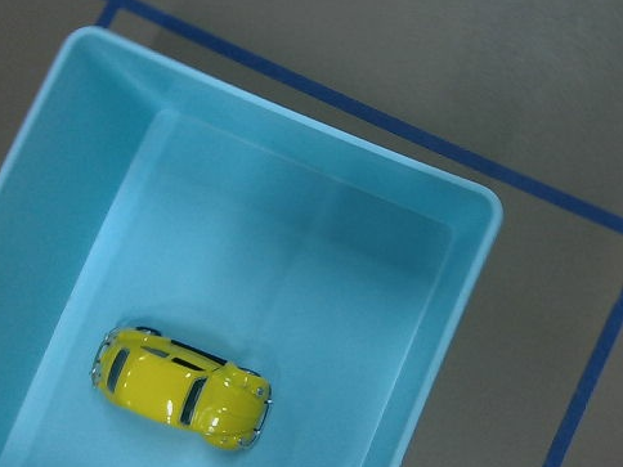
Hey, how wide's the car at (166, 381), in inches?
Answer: 1.9 inches
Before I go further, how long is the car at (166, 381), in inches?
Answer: 4.4 inches
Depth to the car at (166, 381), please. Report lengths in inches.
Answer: 13.9 inches
